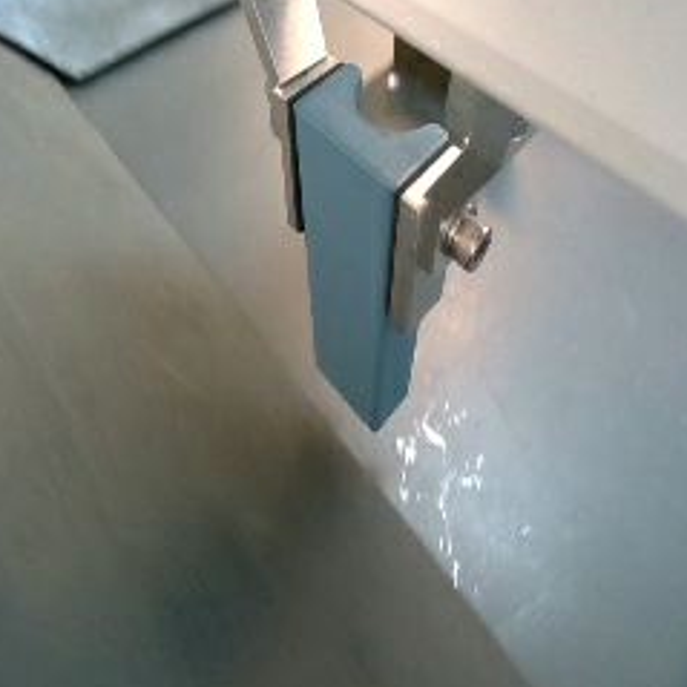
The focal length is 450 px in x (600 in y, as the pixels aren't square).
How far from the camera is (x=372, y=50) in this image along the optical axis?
400 mm

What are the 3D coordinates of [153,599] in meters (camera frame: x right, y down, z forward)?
(-0.048, 0.048, 0.112)

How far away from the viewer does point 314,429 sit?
0.212 m

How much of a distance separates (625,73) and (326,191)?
77 millimetres

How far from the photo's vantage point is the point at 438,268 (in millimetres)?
119

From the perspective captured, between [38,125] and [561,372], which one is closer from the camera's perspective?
[561,372]

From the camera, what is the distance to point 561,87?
2.62 inches

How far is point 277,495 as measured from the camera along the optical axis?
0.164 m

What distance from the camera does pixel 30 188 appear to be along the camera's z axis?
0.217 m

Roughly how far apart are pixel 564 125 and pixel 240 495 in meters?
0.127

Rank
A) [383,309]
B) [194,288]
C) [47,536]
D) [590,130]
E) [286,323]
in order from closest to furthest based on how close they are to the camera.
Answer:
[590,130] → [47,536] → [383,309] → [194,288] → [286,323]

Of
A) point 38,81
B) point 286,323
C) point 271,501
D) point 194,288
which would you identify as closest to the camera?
point 271,501

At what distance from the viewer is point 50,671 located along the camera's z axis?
0.090 m

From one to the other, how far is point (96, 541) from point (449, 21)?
0.120 metres

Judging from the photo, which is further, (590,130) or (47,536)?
(47,536)

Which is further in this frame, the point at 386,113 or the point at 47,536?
the point at 386,113

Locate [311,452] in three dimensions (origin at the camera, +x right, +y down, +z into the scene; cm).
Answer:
(-1.4, 3.6, 19.8)

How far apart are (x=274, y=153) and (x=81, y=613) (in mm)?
281

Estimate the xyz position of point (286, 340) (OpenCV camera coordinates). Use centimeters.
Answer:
(-3.3, -0.1, 26.0)

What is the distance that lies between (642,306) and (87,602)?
0.298 m

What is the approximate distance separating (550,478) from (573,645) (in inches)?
2.22

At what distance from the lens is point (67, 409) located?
0.449 ft

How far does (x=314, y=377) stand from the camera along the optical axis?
249 mm
